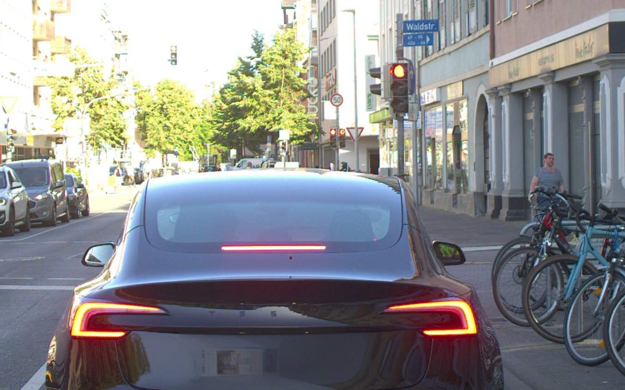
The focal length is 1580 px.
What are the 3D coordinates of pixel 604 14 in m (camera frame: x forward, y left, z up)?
(29.08, -5.36, 3.30)

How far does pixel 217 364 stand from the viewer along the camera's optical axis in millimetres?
5744

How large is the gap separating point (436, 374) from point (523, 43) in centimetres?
3242

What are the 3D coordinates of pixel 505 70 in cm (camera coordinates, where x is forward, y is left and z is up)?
(4024, -489, 316)

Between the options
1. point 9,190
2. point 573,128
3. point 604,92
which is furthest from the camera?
point 9,190

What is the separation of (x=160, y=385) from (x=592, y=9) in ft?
83.7

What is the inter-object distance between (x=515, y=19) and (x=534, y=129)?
3235 millimetres

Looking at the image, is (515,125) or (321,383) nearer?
(321,383)

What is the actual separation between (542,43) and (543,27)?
0.35m

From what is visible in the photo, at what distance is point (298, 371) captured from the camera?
18.8ft

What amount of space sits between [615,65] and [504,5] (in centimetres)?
1248

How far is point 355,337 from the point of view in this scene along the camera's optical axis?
18.8 ft

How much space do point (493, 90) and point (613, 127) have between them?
12066 mm

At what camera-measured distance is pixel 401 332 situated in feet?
18.9

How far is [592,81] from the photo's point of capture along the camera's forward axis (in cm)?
3020

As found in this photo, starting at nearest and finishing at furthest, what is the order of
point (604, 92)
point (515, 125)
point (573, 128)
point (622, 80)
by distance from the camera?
point (622, 80)
point (604, 92)
point (573, 128)
point (515, 125)

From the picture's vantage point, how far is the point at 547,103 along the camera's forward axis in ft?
115

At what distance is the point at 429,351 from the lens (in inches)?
232

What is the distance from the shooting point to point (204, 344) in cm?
577

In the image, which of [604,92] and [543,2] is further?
[543,2]

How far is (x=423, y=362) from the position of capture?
5717 millimetres

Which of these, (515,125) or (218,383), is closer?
(218,383)

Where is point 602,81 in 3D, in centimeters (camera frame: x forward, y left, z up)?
(3023, -553, 215)
